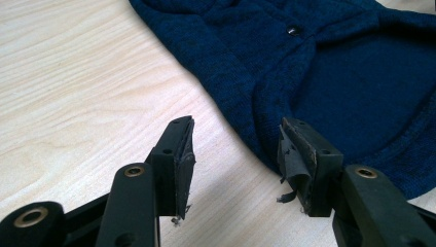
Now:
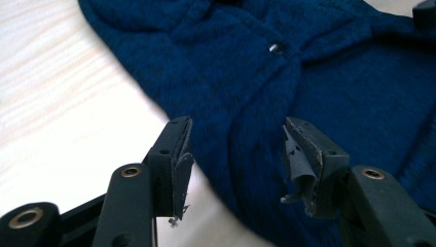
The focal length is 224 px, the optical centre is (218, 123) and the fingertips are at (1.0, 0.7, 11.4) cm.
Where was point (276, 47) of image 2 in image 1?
[293, 31]
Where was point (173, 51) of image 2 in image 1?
[204, 30]
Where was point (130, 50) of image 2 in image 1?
[168, 27]
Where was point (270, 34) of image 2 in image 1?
[289, 19]
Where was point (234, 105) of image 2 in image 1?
[257, 71]
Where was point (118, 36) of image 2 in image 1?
[159, 15]
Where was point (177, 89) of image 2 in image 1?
[208, 57]
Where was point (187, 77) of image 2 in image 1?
[217, 49]
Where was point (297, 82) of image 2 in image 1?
[312, 56]
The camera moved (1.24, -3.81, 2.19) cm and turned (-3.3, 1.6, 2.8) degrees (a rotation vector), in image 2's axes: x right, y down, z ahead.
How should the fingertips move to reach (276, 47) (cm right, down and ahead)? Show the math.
Match in image 1: (293, 31)
Lens distortion: small
With the camera's turn undone = (293, 31) rotated by (3.3, -1.6, -2.8) degrees = (283, 13)
Shift in y = 13 - 47 = -34 px
Pixels from centre = 13 - 123 = -110 px
Depth = (focal length * move down - pixels from centre * move ahead) / shift = (224 * (-3.81) - (-110) * 2.19) / (-34) = (-853.44 - (-240.9)) / (-34) = -612.54 / (-34) = 18.0 cm
Right of the camera = (x - centre x) * depth / focal length = (276 - 218) * 18.0 / 224 = 4.7 cm
Down from the camera = (y - centre y) * depth / focal length = (47 - 123) * 18.0 / 224 = -6.1 cm
From the fingertips = (right, down, depth) - fingertips = (4.7, -6.1, 18.0) - (1.0, 0.7, 11.4) = (3.7, -6.8, 6.6) cm
Would the fingertips close on that exact spot? no
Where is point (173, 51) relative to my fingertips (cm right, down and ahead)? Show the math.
Match in image 1: (204, 30)
Lens distortion: small
With the camera's turn undone = (204, 30) rotated by (3.3, -1.6, -2.8) degrees = (192, 15)
Shift in y = 15 - 51 = -36 px
Pixels from centre = 15 - 123 = -108 px
Depth = (focal length * move down - pixels from centre * move ahead) / shift = (224 * (-3.81) - (-108) * 2.19) / (-36) = (-853.44 - (-236.52)) / (-36) = -616.92 / (-36) = 17.1 cm
Right of the camera = (x - centre x) * depth / focal length = (173 - 218) * 17.1 / 224 = -3.4 cm
Down from the camera = (y - centre y) * depth / focal length = (51 - 123) * 17.1 / 224 = -5.5 cm
From the fingertips = (right, down, depth) - fingertips = (-3.4, -5.5, 17.1) - (1.0, 0.7, 11.4) = (-4.4, -6.2, 5.7) cm
Would the fingertips close on that exact spot? no
